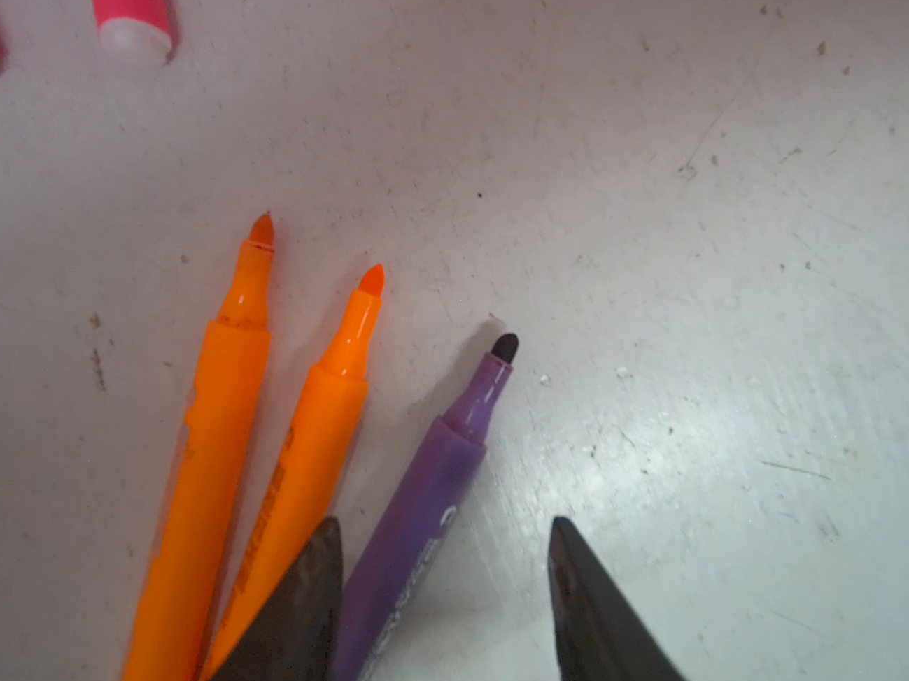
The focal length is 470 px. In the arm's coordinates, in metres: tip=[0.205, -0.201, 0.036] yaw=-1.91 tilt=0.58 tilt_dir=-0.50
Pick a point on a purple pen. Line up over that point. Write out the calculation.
Purple pen: pixel (422, 509)
Going straight down, the gripper lands at: (437, 521)
Offset right in the image ≈ -0.003 m
Offset up in the image ≈ 0.002 m
Image right, in the arm's axes = (cos(yaw), sin(yaw)) = (cos(-1.91), sin(-1.91)) = (-0.333, -0.943)
Image up, in the arm's axes = (-sin(yaw), cos(yaw)) = (0.943, -0.333)
Move = offset right · image right + offset up · image up = -0.003 · (-0.333, -0.943) + 0.002 · (0.943, -0.333) = (0.003, 0.002) m
Target = tip + move = (0.205, -0.201) + (0.003, 0.002) = (0.208, -0.199) m
Length of the move = √(0.003² + 0.002²) = 0.004 m
Lined up before the move (within 0.02 m)? 0.004 < 0.02, so yes
